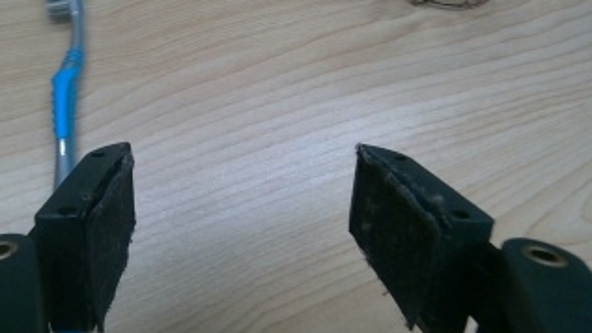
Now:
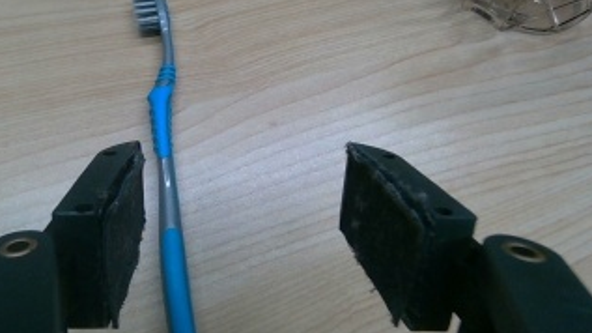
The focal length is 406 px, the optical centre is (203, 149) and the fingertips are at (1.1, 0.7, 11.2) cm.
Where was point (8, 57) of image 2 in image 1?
out of view
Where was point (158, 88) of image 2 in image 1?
[62, 71]
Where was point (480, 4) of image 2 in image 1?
out of view
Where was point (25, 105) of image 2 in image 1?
out of view
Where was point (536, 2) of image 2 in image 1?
out of view
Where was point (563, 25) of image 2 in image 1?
out of view
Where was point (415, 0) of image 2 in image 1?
out of view
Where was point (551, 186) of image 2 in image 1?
[462, 153]
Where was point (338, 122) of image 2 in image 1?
[251, 99]
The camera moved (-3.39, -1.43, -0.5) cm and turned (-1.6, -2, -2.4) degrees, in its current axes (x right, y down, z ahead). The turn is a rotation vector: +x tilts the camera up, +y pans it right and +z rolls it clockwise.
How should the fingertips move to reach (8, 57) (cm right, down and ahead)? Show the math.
Match in image 1: out of view, so can't triangulate
Estimated depth ≈ 20.3 cm
Right of the camera = (x - centre x) * depth / focal length = (8 - 203) * 20.3 / 406 = -9.8 cm
Down from the camera = (y - centre y) * depth / focal length = (57 - 149) * 20.3 / 406 = -4.6 cm
Offset = (right, down, depth) - fingertips = (-9.8, -4.6, 20.3) - (1.1, 0.7, 11.2) = (-10.9, -5.3, 9.1) cm
Between the fingers? no
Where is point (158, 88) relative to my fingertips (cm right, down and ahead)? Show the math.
Match in image 1: (62, 71)
Lens distortion: small
Without the rotation = (62, 71) rotated by (1.6, 2, 2.4) degrees = (81, 55)
Disparity in x = 81 - 158 = -77 px
Pixels from centre = 81 - 203 = -122 px
Depth = (focal length * move right - pixels from centre * move ahead) / disparity = (406 * (-3.39) - (-122) * (-0.5)) / (-77) = (-1376.34 - 61) / (-77) = -1437.34 / (-77) = 18.7 cm
Right of the camera = (x - centre x) * depth / focal length = (158 - 203) * 18.7 / 406 = -2.1 cm
Down from the camera = (y - centre y) * depth / focal length = (88 - 149) * 18.7 / 406 = -2.8 cm
Offset = (right, down, depth) - fingertips = (-2.1, -2.8, 18.7) - (1.1, 0.7, 11.2) = (-3.2, -3.5, 7.5) cm
Between the fingers? no
